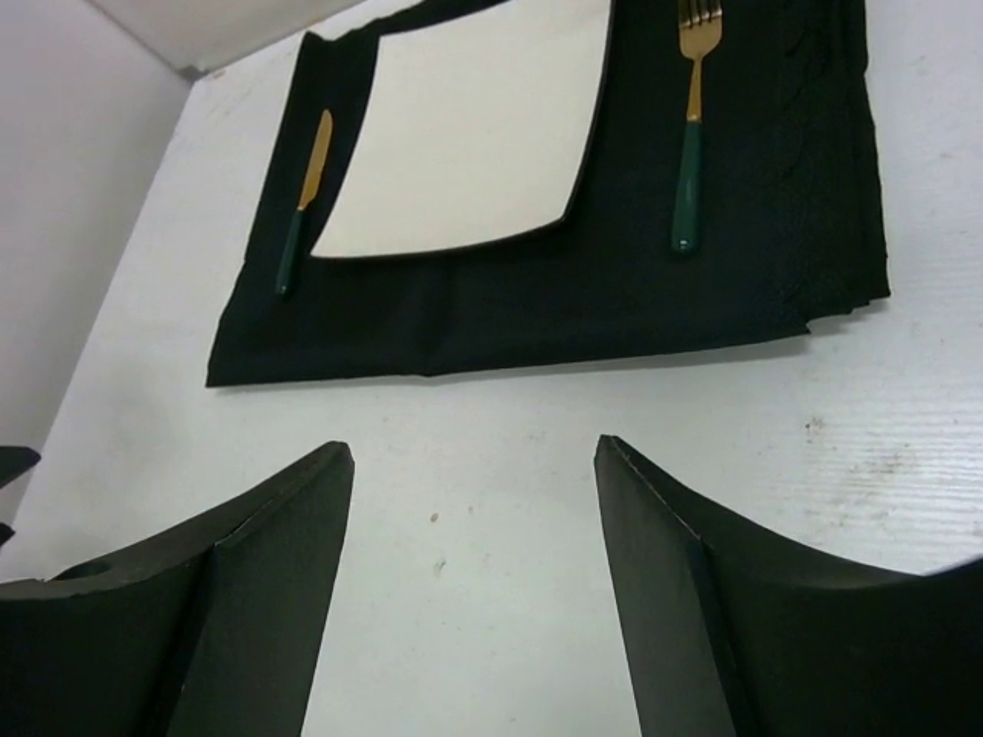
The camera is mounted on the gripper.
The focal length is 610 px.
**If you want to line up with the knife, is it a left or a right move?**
left

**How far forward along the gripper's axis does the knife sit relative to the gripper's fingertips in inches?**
15.3 in

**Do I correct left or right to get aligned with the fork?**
right

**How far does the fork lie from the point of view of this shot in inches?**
14.0 in

